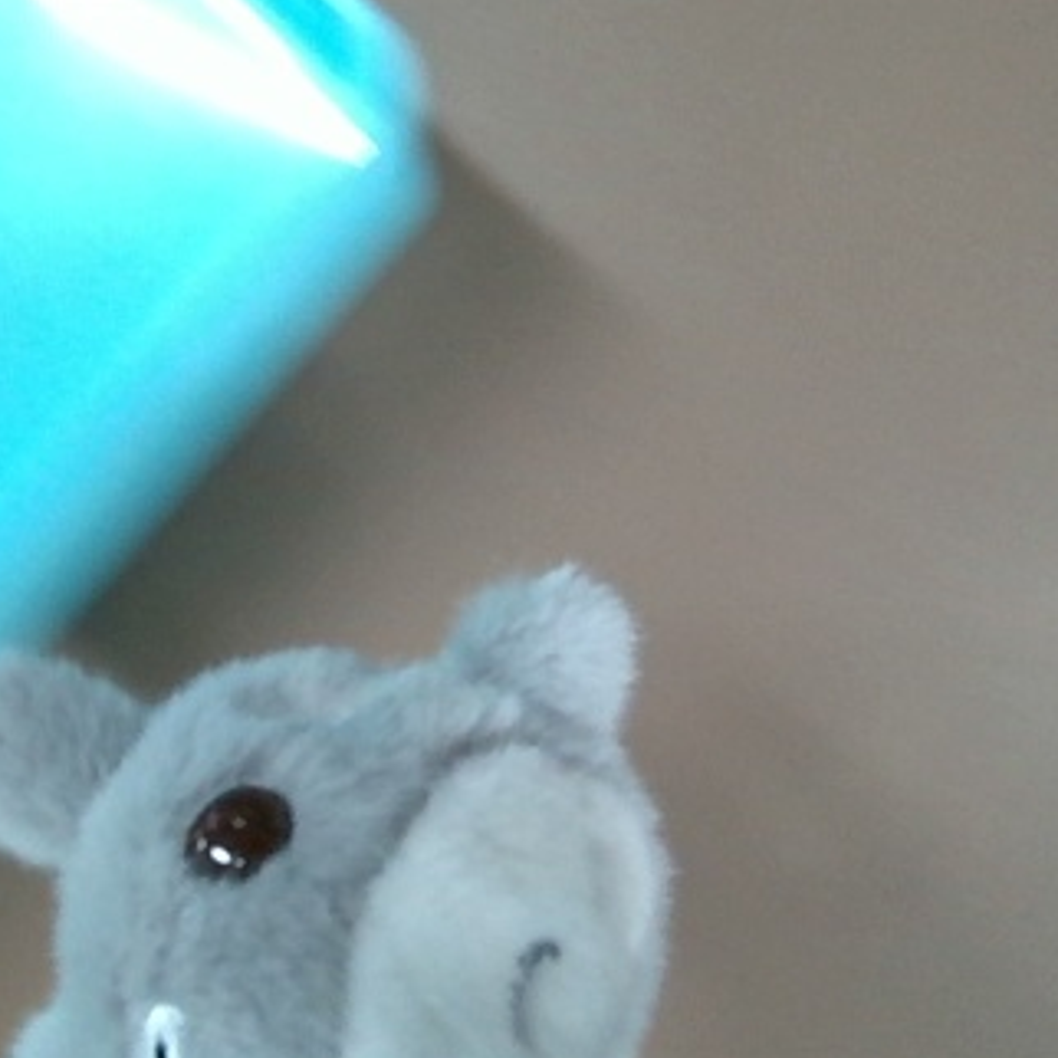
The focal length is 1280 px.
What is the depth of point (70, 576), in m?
0.340
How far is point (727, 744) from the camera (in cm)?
32.8
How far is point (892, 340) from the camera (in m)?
0.307
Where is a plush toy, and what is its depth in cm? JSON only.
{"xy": [363, 888], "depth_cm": 11.5}
